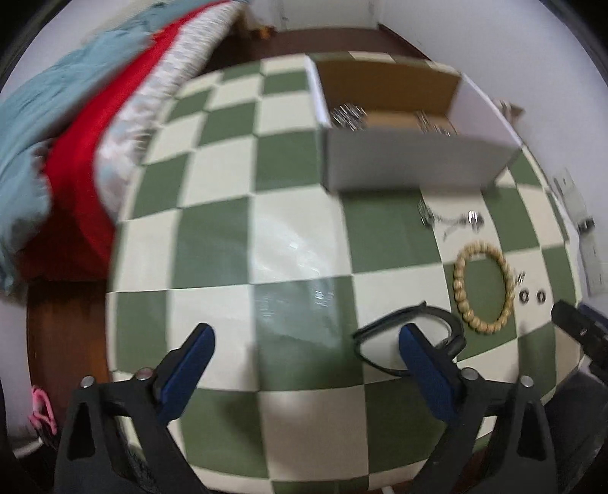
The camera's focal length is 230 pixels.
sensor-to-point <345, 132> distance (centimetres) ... 12.6
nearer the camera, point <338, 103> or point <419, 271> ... point <419, 271>
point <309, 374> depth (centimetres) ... 14.3
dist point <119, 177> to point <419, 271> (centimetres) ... 38.1
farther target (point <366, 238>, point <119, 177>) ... point <119, 177>
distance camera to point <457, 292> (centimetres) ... 14.9
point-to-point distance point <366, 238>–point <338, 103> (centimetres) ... 15.8
